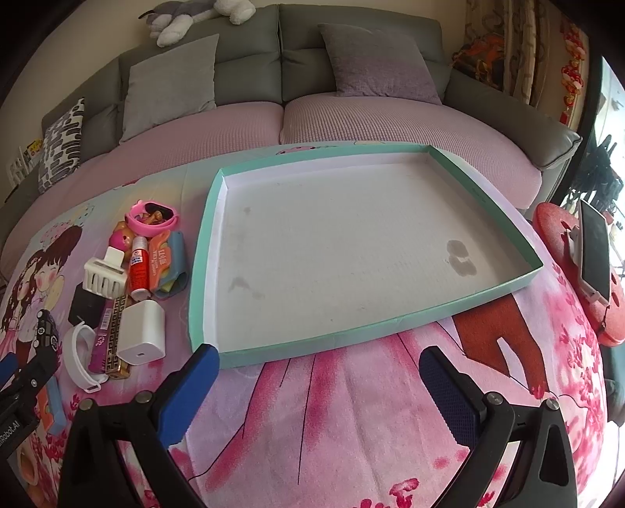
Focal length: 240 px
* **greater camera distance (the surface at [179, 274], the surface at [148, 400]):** the surface at [179, 274]
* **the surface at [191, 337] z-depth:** 13 cm
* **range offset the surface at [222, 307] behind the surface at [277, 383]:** 3 cm
